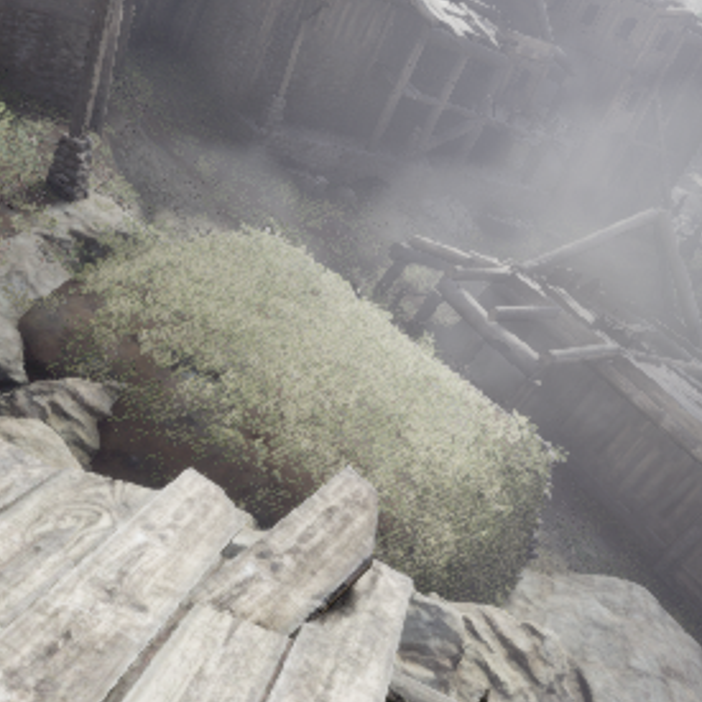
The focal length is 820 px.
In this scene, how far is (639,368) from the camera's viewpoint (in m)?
22.5

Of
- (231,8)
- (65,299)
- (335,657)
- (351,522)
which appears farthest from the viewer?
(231,8)

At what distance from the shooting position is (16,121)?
20070mm

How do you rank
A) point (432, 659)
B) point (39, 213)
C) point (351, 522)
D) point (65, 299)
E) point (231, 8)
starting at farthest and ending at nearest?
1. point (231, 8)
2. point (39, 213)
3. point (65, 299)
4. point (432, 659)
5. point (351, 522)

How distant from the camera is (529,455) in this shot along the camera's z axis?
654 inches

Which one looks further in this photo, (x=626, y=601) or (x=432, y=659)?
(x=626, y=601)

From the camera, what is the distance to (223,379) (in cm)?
1332

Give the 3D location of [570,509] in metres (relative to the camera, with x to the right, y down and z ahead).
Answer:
(5.54, 4.17, 21.70)

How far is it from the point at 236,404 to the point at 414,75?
1016 inches

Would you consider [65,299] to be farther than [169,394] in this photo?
Yes

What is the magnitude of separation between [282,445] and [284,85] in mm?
20536

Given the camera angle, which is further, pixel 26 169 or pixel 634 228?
pixel 634 228

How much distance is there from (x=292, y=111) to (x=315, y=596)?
1230 inches

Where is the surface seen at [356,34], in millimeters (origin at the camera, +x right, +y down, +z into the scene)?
(-56, -12070, 32989)

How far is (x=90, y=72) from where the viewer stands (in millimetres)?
16752

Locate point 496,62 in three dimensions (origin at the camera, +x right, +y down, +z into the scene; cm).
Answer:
(551, -1134, 3470)

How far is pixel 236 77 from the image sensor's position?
3162 cm

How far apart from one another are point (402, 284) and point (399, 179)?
6881 millimetres

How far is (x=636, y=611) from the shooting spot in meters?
16.6

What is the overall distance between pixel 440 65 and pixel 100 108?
17421mm

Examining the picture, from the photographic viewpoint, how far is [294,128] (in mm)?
32659

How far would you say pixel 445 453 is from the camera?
14442mm

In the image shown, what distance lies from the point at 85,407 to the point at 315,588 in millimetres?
9322
